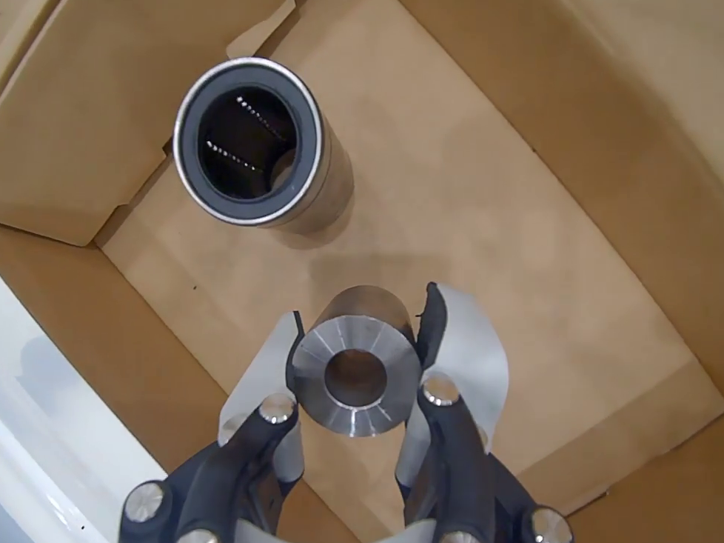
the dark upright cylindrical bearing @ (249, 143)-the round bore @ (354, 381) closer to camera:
round bore
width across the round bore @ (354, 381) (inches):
0.7
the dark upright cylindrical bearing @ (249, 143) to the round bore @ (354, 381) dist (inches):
3.8
